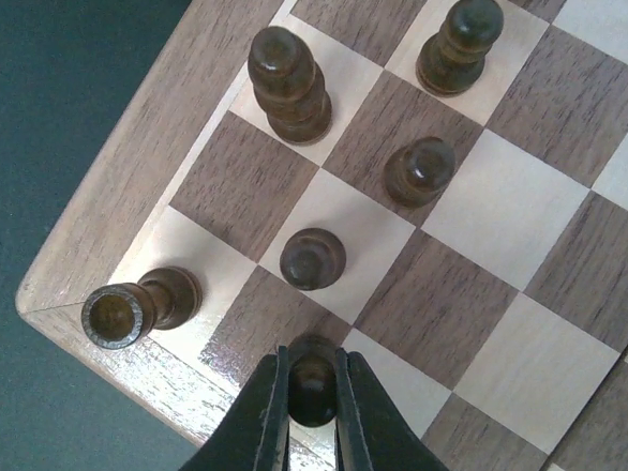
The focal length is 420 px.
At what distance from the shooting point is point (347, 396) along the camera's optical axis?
2.77 inches

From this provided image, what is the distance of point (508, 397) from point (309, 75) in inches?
3.59

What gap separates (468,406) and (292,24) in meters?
0.109

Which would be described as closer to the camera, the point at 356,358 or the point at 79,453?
the point at 356,358

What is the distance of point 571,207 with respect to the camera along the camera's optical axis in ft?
0.346

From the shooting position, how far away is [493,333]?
10.7 centimetres

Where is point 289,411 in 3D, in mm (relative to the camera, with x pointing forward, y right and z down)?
(84, -5, 35)

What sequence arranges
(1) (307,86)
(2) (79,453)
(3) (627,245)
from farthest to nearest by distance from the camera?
(2) (79,453)
(3) (627,245)
(1) (307,86)

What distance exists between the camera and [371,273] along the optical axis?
0.109 metres

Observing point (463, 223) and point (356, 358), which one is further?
point (463, 223)

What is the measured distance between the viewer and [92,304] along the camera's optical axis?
0.083m

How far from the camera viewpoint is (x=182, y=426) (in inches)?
4.43

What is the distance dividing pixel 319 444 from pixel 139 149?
0.093 meters

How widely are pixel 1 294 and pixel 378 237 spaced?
13.2 cm

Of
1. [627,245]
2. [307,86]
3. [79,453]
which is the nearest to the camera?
[307,86]

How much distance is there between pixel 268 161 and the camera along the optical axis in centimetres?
11.1

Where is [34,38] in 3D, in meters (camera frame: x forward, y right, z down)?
(0.140, -0.097, -0.069)

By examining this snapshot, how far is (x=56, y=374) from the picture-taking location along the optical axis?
0.141 m

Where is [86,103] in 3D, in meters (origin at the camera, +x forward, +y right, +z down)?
(0.139, -0.078, -0.045)

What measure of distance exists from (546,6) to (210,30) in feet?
0.285

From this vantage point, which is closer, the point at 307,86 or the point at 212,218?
the point at 307,86

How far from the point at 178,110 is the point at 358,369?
82 mm

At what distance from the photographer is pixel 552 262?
0.106 meters
